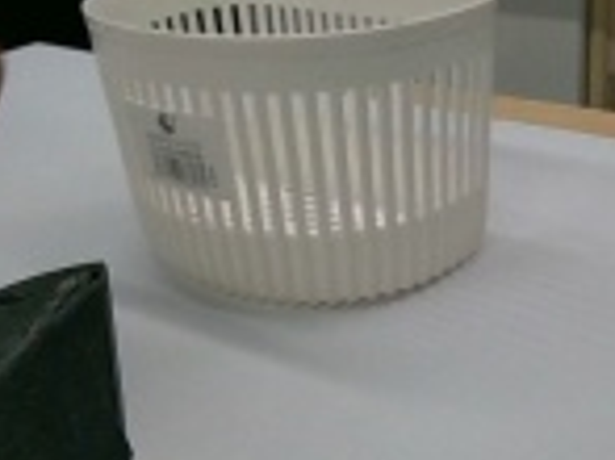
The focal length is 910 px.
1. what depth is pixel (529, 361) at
285 millimetres
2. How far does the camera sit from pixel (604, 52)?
1507 millimetres
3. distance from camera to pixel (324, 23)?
397 millimetres
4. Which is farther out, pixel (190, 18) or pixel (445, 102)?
pixel (190, 18)
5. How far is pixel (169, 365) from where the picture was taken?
308 millimetres
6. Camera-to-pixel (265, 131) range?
296 millimetres
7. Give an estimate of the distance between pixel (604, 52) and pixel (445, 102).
1311 millimetres
